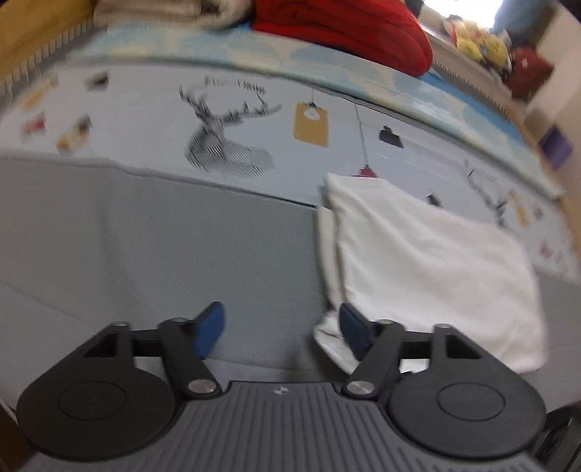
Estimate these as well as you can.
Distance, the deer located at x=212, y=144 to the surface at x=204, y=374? I'd say 36.3 centimetres.
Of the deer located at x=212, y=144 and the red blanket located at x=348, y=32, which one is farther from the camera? The red blanket is farther.
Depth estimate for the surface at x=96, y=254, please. That's 25.5 centimetres.
